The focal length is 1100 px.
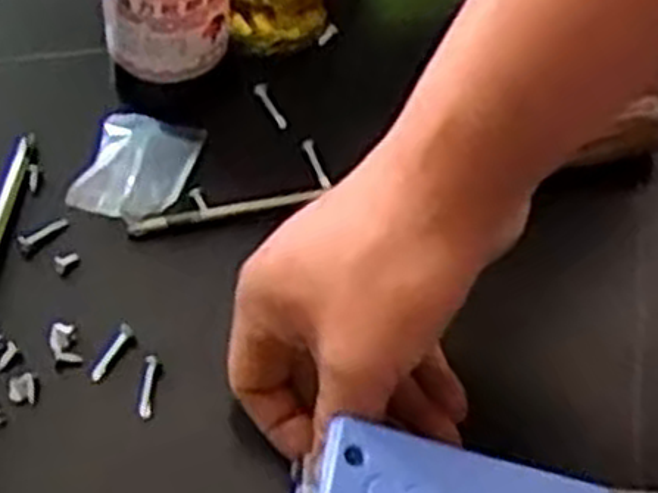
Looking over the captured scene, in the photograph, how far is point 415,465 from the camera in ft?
1.211

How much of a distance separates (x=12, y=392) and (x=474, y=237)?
7.53 inches

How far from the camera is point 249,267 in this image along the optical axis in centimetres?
39.0

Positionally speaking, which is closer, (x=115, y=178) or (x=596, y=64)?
(x=596, y=64)

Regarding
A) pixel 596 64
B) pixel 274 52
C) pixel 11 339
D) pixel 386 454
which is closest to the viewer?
pixel 596 64

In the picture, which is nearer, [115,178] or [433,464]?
[433,464]

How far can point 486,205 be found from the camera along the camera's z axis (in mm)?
349

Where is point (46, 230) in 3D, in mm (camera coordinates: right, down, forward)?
(-120, -7, 461)

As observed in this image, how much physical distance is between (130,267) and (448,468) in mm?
170

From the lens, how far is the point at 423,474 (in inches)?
14.48

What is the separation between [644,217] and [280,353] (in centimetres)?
29.8

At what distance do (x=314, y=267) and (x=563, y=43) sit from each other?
10.5 cm

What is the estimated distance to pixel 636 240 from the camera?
0.622 metres

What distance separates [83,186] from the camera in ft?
1.547

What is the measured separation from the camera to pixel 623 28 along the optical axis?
1.084 ft

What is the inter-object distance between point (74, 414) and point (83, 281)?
6.1cm

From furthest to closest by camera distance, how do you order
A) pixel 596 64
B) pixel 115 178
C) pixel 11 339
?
1. pixel 115 178
2. pixel 11 339
3. pixel 596 64

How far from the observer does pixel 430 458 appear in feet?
1.225

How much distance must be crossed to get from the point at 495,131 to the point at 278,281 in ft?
0.298

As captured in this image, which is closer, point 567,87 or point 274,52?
point 567,87

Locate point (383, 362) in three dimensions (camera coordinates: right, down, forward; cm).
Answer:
(1.8, 3.9, 36.6)

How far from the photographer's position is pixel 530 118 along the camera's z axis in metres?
0.340

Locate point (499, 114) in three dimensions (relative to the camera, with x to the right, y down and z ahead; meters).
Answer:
(0.051, -0.040, 0.336)
